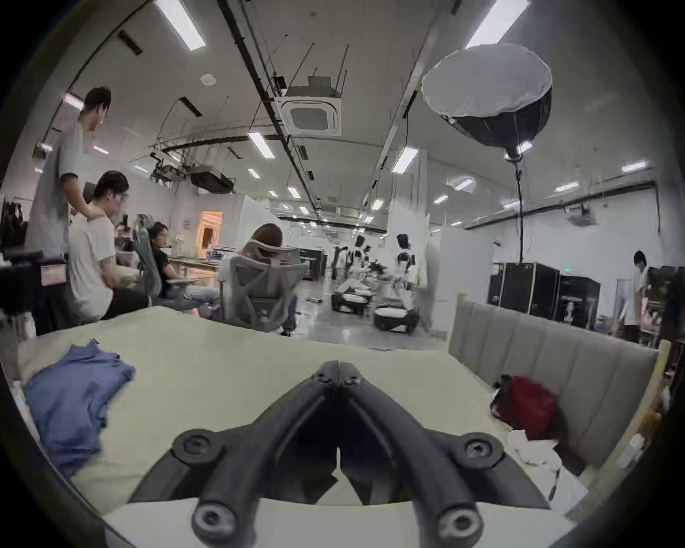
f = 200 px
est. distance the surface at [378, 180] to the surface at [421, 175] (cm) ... 177
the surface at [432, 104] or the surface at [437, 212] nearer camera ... surface at [432, 104]
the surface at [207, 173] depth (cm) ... 505
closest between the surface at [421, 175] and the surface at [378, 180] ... surface at [421, 175]
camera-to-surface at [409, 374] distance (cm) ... 82
